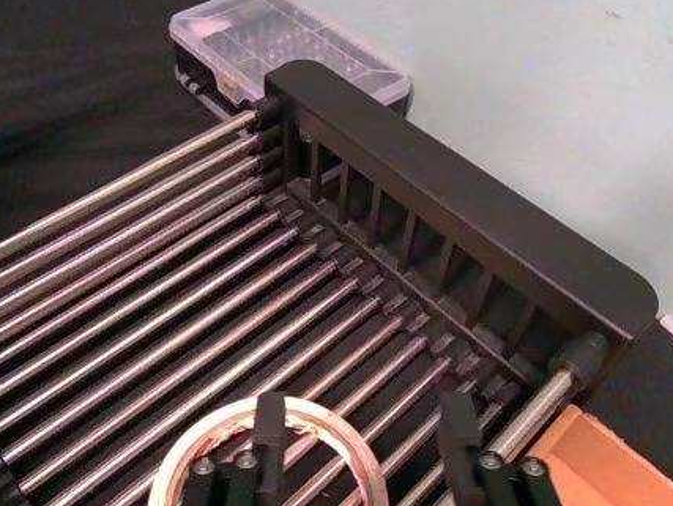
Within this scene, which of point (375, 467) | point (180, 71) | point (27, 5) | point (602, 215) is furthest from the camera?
point (27, 5)

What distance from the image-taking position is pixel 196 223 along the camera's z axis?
0.338 meters

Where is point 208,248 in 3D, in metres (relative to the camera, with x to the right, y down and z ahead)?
(-0.072, -0.003, 0.354)

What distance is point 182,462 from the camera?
0.834 ft

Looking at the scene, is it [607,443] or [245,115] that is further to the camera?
[245,115]

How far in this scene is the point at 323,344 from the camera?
306 millimetres

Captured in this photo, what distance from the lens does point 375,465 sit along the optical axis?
255 millimetres

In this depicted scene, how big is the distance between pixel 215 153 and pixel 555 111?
0.179m

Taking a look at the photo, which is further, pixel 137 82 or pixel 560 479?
pixel 137 82

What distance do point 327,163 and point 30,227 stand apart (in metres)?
0.152

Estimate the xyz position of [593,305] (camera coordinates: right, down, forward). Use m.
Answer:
(0.097, 0.020, 0.234)

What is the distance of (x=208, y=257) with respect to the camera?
1.108 ft

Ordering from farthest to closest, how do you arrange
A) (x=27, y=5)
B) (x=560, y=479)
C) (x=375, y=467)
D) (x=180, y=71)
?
1. (x=27, y=5)
2. (x=180, y=71)
3. (x=560, y=479)
4. (x=375, y=467)

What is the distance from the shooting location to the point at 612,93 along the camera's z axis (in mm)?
290

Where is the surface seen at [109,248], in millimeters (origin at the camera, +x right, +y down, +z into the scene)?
(-110, -2, 302)

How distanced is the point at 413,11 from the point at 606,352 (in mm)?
231

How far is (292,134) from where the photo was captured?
339 millimetres

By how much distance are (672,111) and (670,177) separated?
3.4cm

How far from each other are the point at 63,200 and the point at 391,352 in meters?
0.221

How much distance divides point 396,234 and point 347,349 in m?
0.068

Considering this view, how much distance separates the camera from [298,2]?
17.51 inches

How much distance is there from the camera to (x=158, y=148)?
1.355ft

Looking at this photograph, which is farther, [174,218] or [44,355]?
[174,218]
